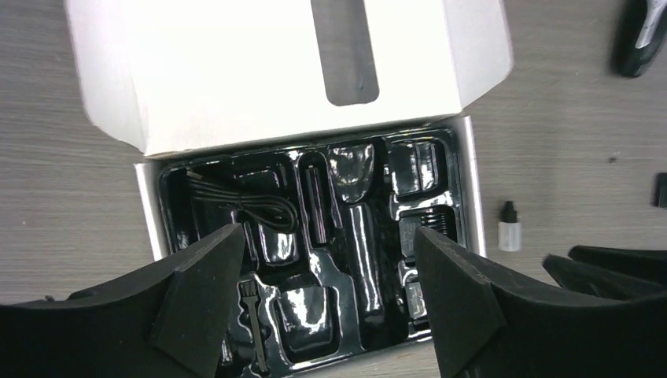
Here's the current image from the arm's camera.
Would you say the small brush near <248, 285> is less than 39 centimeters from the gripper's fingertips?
Yes.

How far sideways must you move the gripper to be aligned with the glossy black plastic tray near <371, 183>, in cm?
Right by 3.7 centimeters.

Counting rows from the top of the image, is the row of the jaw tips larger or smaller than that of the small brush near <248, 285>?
Smaller.

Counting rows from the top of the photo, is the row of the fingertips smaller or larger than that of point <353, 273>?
Smaller.

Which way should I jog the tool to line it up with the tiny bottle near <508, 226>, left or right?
Right.

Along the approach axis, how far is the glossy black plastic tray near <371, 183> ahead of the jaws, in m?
0.117 meters.

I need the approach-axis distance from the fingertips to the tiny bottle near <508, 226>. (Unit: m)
0.125 meters.

